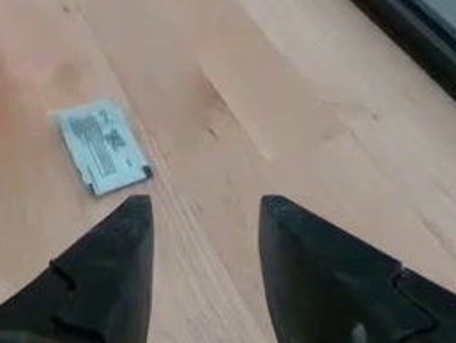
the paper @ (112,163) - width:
3 centimeters
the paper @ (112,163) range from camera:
30 centimeters
